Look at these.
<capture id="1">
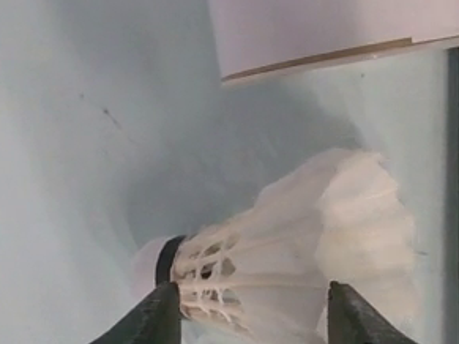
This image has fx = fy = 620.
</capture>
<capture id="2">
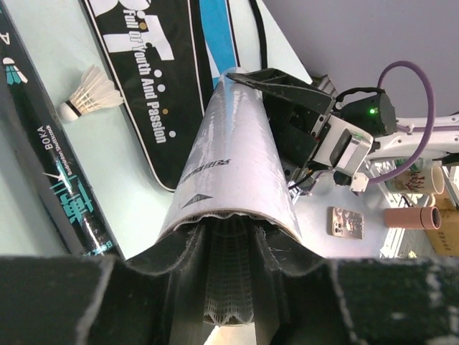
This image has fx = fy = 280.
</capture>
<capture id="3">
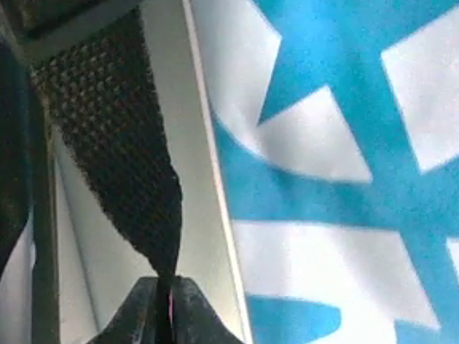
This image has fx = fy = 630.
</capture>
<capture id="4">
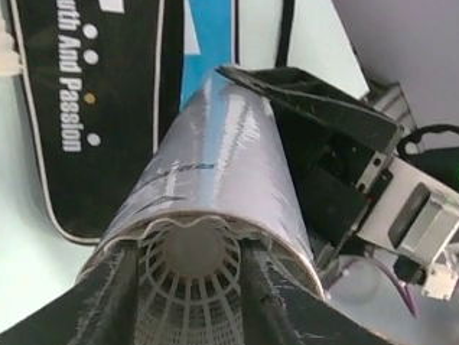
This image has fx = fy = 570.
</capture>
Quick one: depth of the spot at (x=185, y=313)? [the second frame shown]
The depth is 73 millimetres.
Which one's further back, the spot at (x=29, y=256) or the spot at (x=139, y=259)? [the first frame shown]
The spot at (x=29, y=256) is further.
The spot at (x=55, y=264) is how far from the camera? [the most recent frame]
Estimated at 506 millimetres.
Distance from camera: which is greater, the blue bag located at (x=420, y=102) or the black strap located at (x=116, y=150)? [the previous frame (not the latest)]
The more distant is the blue bag.
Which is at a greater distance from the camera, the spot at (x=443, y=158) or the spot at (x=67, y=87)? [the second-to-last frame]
I'd go with the spot at (x=443, y=158).
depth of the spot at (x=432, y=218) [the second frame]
Roughly 787 millimetres from the viewpoint.
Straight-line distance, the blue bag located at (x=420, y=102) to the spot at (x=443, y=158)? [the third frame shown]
Close to 15 millimetres.
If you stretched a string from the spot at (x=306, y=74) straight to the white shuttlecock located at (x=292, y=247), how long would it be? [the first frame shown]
Approximately 59 millimetres.
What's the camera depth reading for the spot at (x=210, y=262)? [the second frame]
Looks like 141 millimetres.
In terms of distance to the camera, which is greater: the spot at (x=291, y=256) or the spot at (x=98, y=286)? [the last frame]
The farther one is the spot at (x=291, y=256).
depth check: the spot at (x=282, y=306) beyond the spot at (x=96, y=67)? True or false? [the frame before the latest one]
true
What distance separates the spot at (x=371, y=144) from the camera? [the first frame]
It's 184 millimetres away.
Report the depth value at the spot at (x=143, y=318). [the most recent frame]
That's 167 millimetres.
